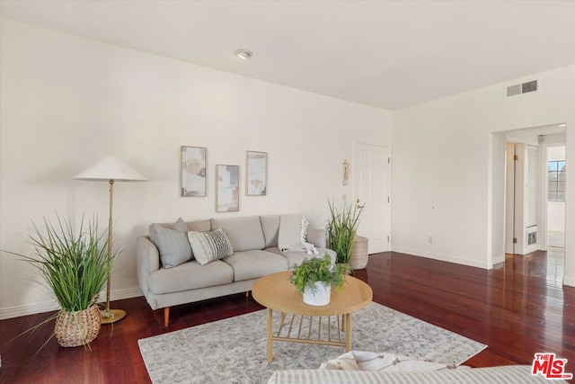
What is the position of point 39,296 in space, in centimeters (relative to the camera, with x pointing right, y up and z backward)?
(-239, -100, -294)

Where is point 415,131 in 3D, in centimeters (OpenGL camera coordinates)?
(232, 109, -553)

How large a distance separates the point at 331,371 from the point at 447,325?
2.43 meters

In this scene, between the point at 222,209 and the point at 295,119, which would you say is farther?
the point at 295,119

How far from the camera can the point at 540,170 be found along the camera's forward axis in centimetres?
600

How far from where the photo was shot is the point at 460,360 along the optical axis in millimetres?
2152

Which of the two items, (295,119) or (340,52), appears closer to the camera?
(340,52)

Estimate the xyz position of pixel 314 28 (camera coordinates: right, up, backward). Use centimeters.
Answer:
(26, 155, -290)

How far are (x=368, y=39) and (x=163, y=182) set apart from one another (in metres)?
2.73

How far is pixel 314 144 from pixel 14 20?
3702 millimetres

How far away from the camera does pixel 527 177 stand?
5.73 m

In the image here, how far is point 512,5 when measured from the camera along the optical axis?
254 centimetres

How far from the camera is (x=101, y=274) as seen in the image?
2465mm

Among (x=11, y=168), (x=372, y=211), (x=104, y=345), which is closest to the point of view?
(x=104, y=345)

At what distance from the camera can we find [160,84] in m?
3.53

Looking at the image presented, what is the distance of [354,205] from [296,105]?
78.1 inches

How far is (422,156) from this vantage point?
5418 millimetres

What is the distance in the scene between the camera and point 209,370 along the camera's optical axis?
80.0 inches

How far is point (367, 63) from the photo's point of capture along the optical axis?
12.2 ft

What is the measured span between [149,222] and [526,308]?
13.4 ft

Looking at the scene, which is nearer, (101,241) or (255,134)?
(101,241)

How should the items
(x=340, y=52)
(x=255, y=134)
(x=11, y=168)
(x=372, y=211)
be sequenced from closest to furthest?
(x=11, y=168), (x=340, y=52), (x=255, y=134), (x=372, y=211)

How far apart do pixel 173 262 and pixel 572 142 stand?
4908 mm
